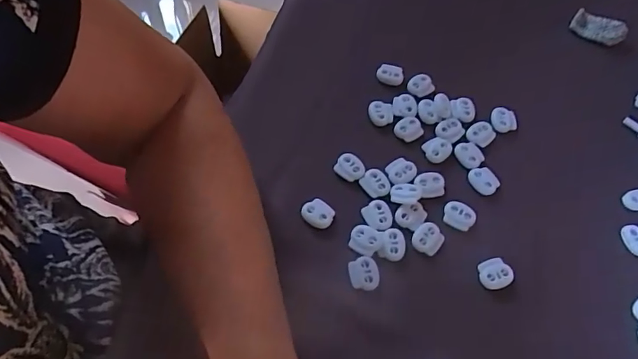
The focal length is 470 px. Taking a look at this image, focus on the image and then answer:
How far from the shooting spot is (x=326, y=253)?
314 millimetres

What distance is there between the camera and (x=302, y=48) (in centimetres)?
49.9

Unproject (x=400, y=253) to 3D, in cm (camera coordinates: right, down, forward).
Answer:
(5.4, 5.0, 31.5)

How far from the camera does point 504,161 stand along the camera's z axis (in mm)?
361

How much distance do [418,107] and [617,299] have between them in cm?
19.4

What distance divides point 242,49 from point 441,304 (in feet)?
2.03

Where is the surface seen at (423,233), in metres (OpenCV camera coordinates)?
(0.071, 0.037, 0.322)

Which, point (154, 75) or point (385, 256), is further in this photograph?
point (385, 256)

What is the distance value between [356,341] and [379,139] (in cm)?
15.7

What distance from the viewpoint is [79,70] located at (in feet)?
0.80

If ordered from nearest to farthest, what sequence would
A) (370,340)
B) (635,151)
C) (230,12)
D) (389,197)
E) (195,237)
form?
(195,237) → (370,340) → (389,197) → (635,151) → (230,12)

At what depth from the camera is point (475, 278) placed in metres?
0.31

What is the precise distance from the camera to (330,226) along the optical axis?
1.069 feet

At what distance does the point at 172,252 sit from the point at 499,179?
9.44 inches

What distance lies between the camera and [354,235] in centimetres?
31.9

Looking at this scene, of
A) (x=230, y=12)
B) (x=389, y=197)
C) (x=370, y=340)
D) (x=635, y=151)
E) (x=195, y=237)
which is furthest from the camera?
(x=230, y=12)

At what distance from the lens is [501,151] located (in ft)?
1.20

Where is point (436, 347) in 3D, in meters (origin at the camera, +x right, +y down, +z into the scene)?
(0.072, 0.102, 0.286)

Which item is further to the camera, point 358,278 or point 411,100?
point 411,100

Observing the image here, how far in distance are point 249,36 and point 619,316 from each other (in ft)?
2.23

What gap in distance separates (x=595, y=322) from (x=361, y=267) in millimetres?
155

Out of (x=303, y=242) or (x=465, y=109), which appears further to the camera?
(x=465, y=109)

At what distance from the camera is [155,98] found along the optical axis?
26.9cm
